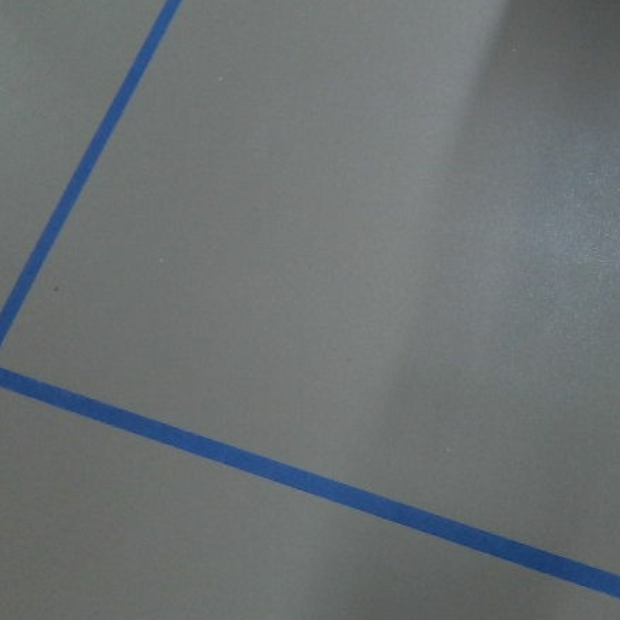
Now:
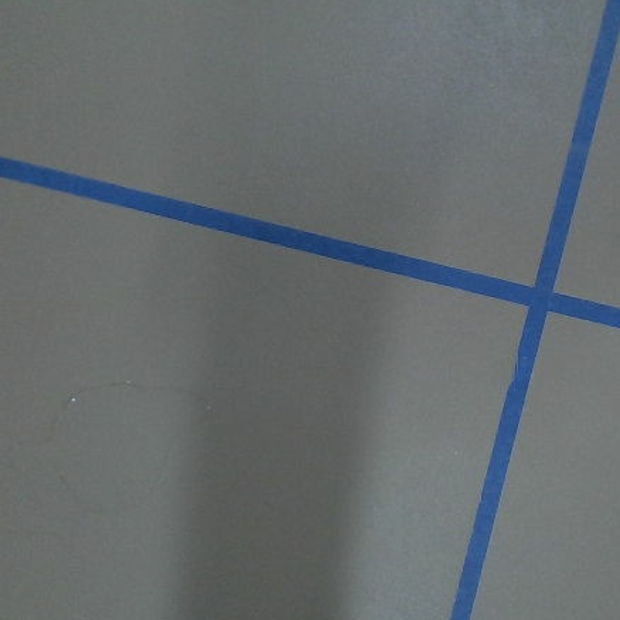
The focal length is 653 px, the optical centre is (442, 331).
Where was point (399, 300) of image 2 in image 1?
[541, 601]
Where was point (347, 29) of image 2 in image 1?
[501, 329]
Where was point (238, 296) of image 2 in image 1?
[374, 582]
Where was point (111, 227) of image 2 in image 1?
[259, 500]
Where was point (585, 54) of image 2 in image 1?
out of view
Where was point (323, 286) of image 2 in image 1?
[462, 579]
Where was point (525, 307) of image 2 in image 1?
out of view
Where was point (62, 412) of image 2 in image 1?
out of view
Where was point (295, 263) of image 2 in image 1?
[435, 552]
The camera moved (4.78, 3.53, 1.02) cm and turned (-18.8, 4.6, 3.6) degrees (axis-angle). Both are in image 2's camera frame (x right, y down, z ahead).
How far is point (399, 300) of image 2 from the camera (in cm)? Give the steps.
In image 1: (541, 601)
Lens distortion: small
Corrected for the turn = (541, 601) rotated by (18.8, -4.6, -3.6) degrees = (491, 367)
Parallax in x = 491 − 399 = 92 px
Pixels from centre = 491 − 442 = 49 px
Depth = (focal length × move right − pixels from centre × move ahead) / parallax = (653 × 4.78 − 49 × 1.02) / 92 = (3121.34 − 49.98) / 92 = 3071.36 / 92 = 33.4 cm
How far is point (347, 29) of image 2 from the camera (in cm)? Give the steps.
In image 1: (501, 329)
Lens distortion: small
Corrected for the turn = (501, 329) rotated by (18.8, -4.6, -3.6) degrees = (443, 105)
Parallax in x = 443 − 347 = 96 px
Pixels from centre = 443 − 442 = 1 px
Depth = (focal length × move right − pixels from centre × move ahead) / parallax = (653 × 4.78 − 1 × 1.02) / 96 = (3121.34 − 1.02) / 96 = 3120.32 / 96 = 32.5 cm
